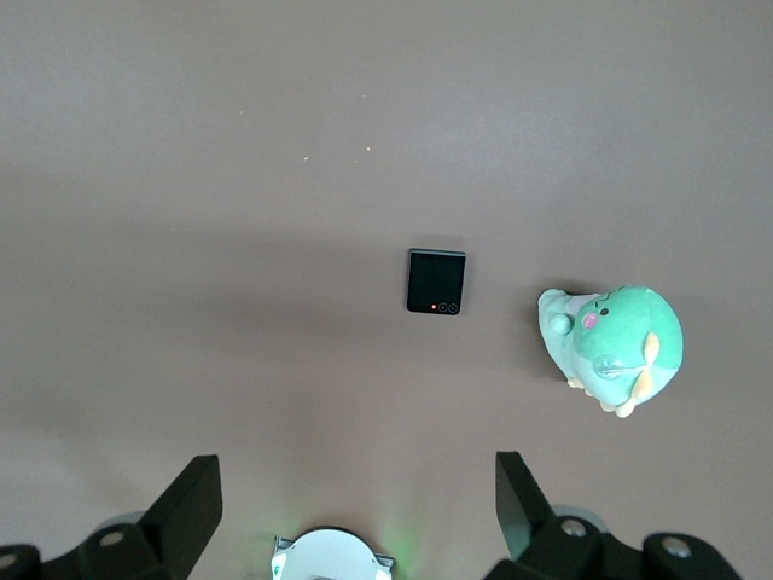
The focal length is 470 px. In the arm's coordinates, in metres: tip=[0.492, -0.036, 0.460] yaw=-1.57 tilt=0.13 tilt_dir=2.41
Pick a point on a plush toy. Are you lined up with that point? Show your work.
Plush toy: at (612, 341)
Going straight down, the gripper lands at: (407, 263)
Gap right in the image ~ 0.205 m
Gap up in the image ~ -0.052 m
Image right, in the arm's axes = (cos(yaw), sin(yaw)) = (cos(-1.57), sin(-1.57)) = (0.001, -1.000)
Image up, in the arm's axes = (-sin(yaw), cos(yaw)) = (1.000, 0.001)
Move = gap right * image right + gap up * image up = 0.205 * (0.001, -1.000) + (-0.052) * (1.000, 0.001) = (-0.052, -0.205) m
Target = tip + move = (0.492, -0.036) + (-0.052, -0.205) = (0.440, -0.241) m
Distance to move = sqrt((-0.052)**2 + (-0.205)**2) = 0.211 m
Lined up (within 0.02 m)? 0.211 >= 0.02, so no
